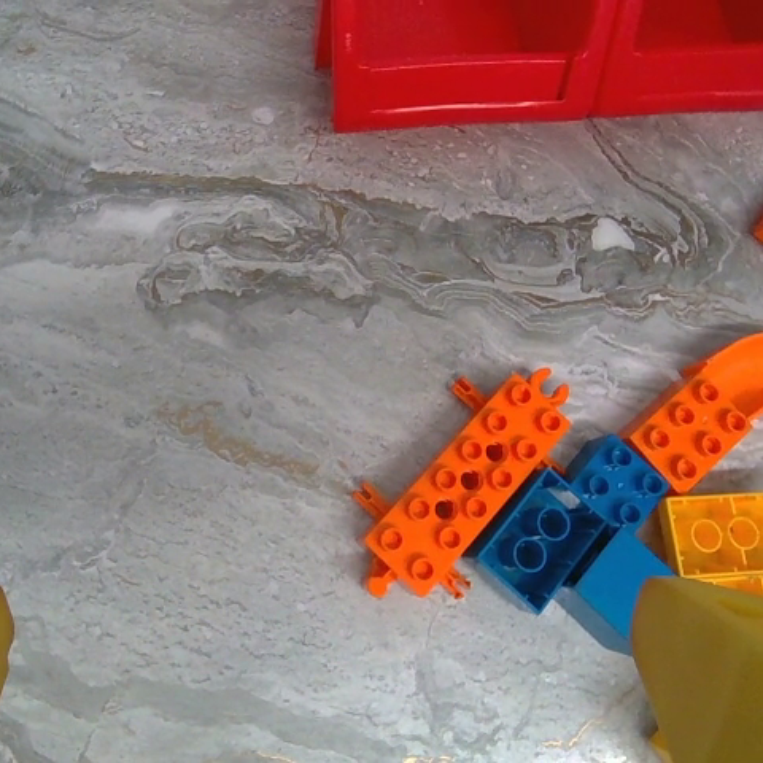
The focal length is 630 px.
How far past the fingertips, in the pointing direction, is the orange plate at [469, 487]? 14.0 cm
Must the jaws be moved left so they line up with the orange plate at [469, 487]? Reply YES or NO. NO
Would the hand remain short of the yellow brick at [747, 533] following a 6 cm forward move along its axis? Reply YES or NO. YES
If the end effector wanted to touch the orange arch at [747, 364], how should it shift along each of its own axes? 19.5 cm to the right, 4.1 cm down and 18.9 cm forward
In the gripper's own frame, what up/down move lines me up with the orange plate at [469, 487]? 7.4 cm down
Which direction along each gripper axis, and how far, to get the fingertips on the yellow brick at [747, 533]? 17.6 cm to the right, 9.2 cm down and 13.4 cm forward
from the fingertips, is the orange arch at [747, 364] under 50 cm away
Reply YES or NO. YES
